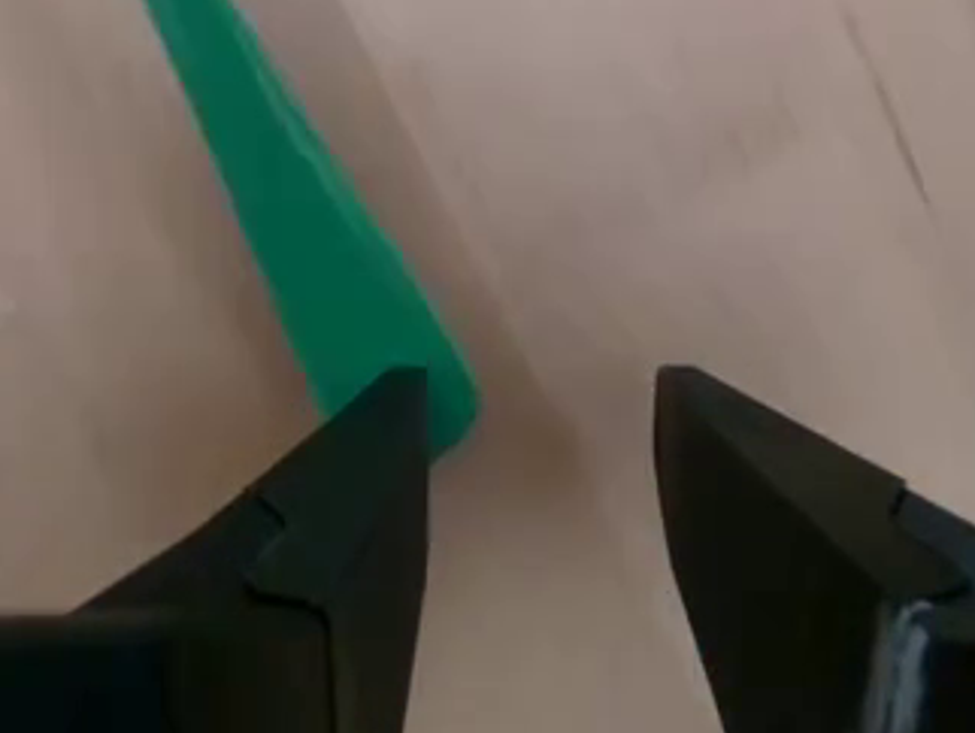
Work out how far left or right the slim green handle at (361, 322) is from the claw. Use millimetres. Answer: left: 20 millimetres
